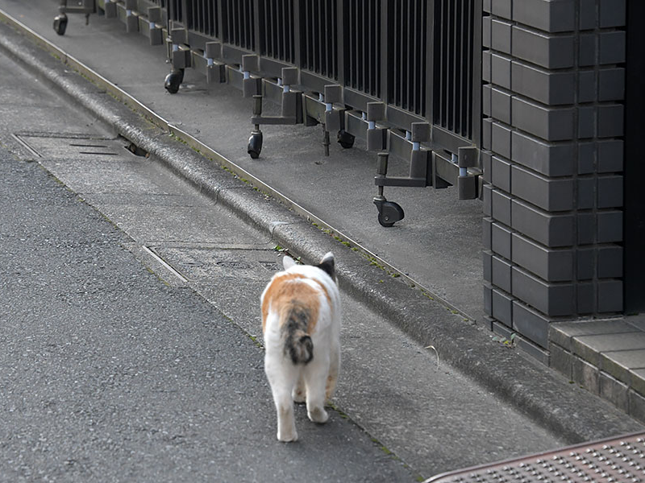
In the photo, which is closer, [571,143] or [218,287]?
[571,143]

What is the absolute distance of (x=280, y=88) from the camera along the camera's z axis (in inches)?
691

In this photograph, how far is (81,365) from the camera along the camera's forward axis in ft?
36.4

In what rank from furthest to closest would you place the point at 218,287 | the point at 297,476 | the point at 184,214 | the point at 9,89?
the point at 9,89 → the point at 184,214 → the point at 218,287 → the point at 297,476

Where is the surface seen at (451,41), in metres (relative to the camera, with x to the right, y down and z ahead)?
(0.76, -1.18, 13.41)

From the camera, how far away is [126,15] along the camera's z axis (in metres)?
23.7

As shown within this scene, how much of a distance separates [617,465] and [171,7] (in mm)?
12961

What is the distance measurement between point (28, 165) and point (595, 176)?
8.36 meters

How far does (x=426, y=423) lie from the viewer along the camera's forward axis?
396 inches

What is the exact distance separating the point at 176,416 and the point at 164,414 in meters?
0.06

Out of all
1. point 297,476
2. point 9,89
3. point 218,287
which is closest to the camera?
point 297,476

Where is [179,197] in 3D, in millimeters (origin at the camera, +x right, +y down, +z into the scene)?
(-1052, -323, 16798)

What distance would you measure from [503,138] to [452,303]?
5.23 ft

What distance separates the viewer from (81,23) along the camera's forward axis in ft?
88.2

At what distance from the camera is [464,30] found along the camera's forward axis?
42.9 feet

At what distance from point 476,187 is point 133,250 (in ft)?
8.18

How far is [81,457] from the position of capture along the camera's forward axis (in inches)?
365

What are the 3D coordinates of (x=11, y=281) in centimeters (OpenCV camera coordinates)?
(-181, 23, 1327)

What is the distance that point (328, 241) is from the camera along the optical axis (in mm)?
14234

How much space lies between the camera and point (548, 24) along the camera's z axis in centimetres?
979

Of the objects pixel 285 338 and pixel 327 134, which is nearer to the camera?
pixel 285 338

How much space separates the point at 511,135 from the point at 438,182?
3507mm

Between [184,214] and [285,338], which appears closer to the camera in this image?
[285,338]
